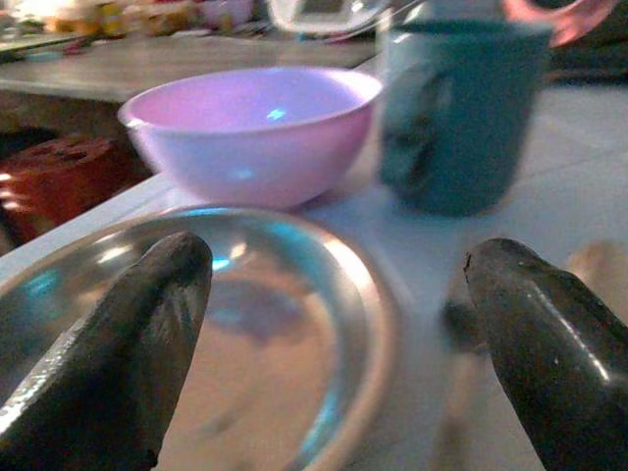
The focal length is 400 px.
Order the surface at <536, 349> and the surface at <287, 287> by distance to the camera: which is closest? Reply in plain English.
That would be the surface at <536, 349>.
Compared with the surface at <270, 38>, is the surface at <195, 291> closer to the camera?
yes
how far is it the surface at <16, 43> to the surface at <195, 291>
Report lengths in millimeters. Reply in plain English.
Approximately 1047 mm.
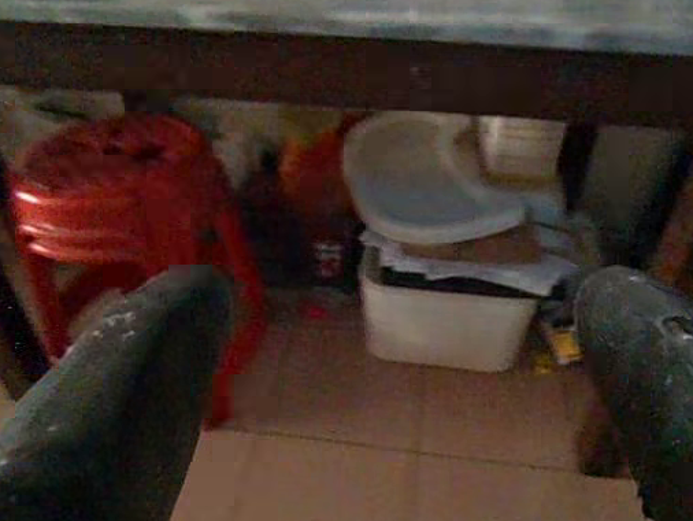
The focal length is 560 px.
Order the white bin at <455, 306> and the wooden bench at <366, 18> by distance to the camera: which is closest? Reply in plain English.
That would be the wooden bench.
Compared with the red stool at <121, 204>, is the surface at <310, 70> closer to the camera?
yes
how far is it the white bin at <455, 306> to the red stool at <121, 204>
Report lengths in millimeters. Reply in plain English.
Approximately 524 mm.
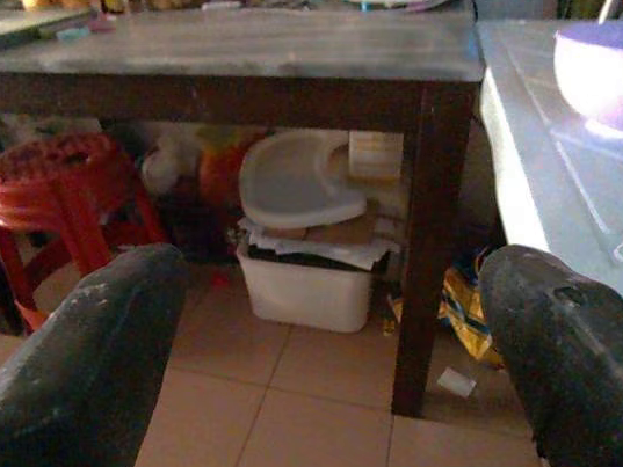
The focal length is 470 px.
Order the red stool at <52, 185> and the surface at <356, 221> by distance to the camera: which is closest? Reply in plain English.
That would be the red stool at <52, 185>.
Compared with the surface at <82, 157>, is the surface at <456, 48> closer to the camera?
yes
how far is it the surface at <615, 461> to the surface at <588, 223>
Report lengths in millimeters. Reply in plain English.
Approximately 212 mm.
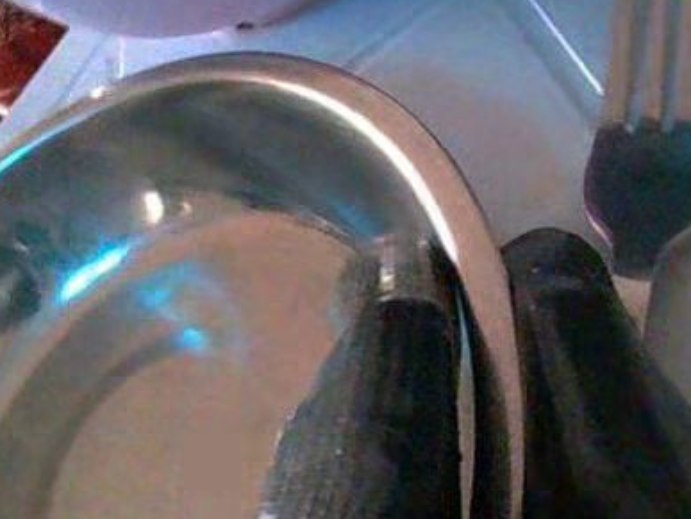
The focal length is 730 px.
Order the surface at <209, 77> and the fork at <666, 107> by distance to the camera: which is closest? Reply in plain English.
That would be the fork at <666, 107>.
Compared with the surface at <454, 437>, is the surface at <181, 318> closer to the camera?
no
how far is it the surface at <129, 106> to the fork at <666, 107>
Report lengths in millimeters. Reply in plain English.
Approximately 104 mm.
